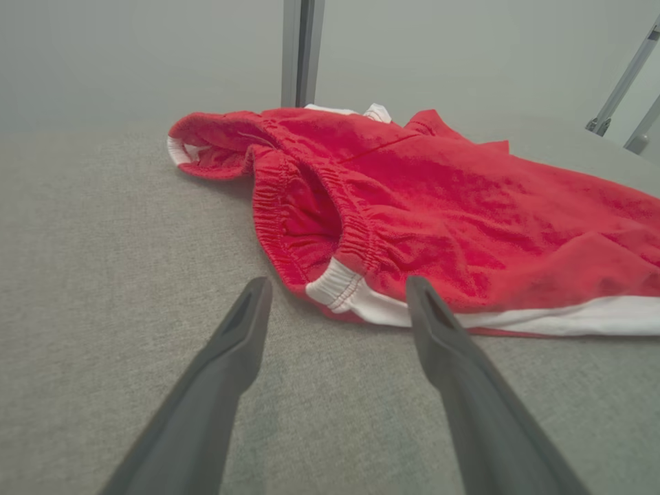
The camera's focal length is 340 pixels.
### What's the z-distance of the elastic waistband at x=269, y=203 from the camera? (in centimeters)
17.2 cm.

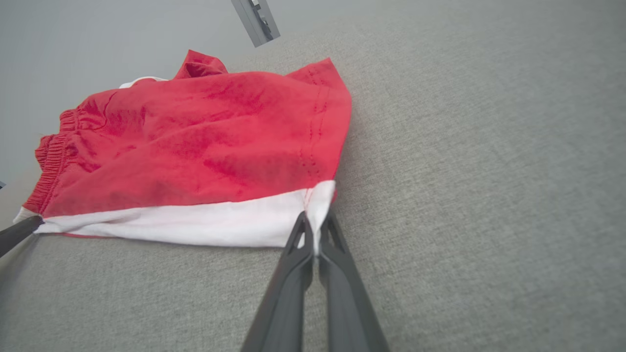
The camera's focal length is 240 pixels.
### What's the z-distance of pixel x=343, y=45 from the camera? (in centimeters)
20.5 cm.

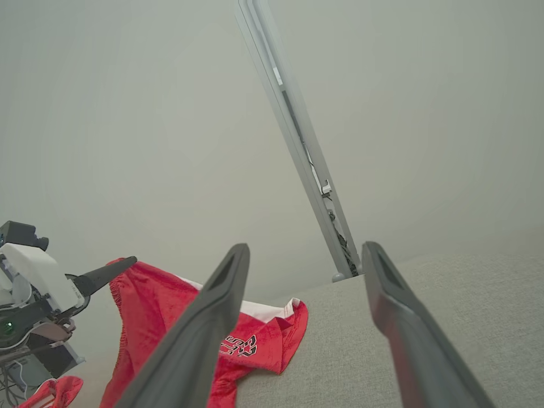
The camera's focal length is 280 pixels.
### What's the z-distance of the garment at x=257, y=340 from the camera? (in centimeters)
36.7 cm.

